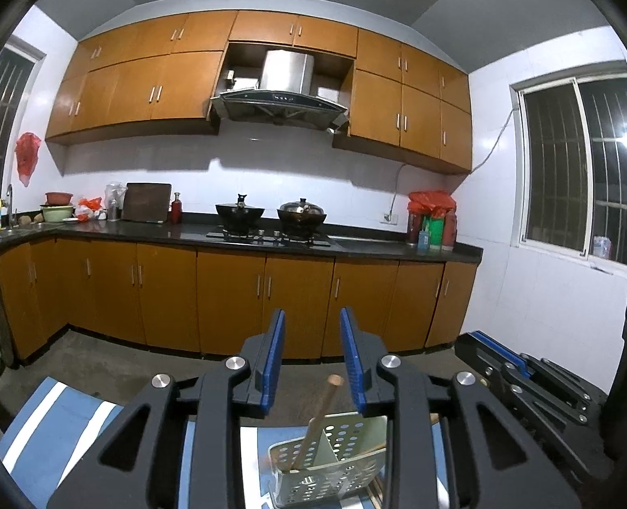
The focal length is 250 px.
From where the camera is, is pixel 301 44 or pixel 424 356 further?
pixel 424 356

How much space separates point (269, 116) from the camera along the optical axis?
1.566 metres

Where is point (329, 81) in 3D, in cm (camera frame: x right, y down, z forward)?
(13.8, -144.3, 172.2)

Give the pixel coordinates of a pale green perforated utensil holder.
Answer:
(330, 471)

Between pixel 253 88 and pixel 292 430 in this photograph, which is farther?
pixel 253 88

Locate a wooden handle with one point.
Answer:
(320, 418)

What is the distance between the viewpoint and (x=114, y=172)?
1513 millimetres

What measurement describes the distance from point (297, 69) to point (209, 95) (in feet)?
2.046

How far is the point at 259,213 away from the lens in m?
1.511

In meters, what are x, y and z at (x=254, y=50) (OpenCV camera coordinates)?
(-0.420, -1.464, 1.311)

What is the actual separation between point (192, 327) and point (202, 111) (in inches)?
52.43

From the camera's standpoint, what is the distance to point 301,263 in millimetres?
1376

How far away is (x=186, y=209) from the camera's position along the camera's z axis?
5.602ft

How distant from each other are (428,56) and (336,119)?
1.111 meters

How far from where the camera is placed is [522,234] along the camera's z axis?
4.339 feet

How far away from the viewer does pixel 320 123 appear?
165.9 cm

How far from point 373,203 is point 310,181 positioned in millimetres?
551

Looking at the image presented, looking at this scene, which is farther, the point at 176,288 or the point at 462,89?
the point at 462,89

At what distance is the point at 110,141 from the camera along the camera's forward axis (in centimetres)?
144.8
